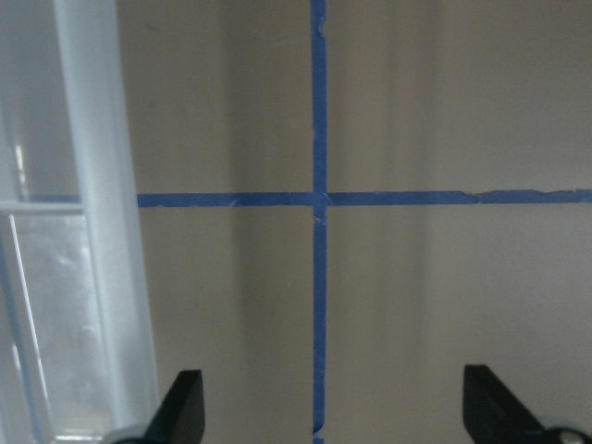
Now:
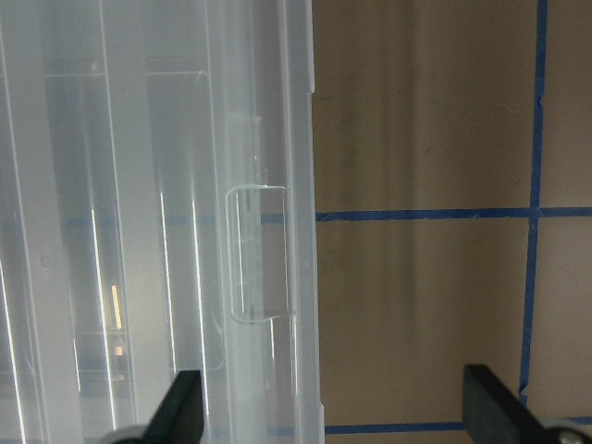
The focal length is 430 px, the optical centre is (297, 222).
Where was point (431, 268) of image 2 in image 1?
[176, 276]
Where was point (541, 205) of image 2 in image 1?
[329, 189]
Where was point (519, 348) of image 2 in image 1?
[309, 381]
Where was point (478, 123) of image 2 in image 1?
[225, 63]
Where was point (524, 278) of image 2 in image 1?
[310, 291]
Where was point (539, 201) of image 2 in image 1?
[326, 182]
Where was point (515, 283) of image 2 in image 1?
[298, 297]
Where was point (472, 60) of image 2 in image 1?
out of view
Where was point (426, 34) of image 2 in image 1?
out of view
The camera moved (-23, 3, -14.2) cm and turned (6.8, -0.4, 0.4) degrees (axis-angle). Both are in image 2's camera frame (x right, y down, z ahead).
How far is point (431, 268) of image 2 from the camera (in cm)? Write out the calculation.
Same point in image 1: (176, 276)
Lens distortion: small
Corrected for the turn = (176, 276) rotated by (-6.8, 0.4, -0.4) degrees = (177, 330)
Parallax in x = 177 - 431 = -254 px
Pixels from centre = 177 - 297 = -120 px
Depth = (focal length × move right - pixels from centre × move ahead) / parallax = (430 × (-23) - (-120) × (-14.2)) / (-254) = (-9890 - 1704) / (-254) = -11594 / (-254) = 45.6 cm
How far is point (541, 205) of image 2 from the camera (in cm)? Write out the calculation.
Same point in image 1: (329, 189)
Lens distortion: small
Corrected for the turn = (329, 189) rotated by (-6.8, 0.4, -0.4) degrees = (332, 240)
Parallax in x = 332 - 541 = -209 px
Pixels from centre = 332 - 297 = 35 px
Depth = (focal length × move right - pixels from centre × move ahead) / parallax = (430 × (-23) - 35 × (-14.2)) / (-209) = (-9890 - (-497)) / (-209) = -9393 / (-209) = 44.9 cm
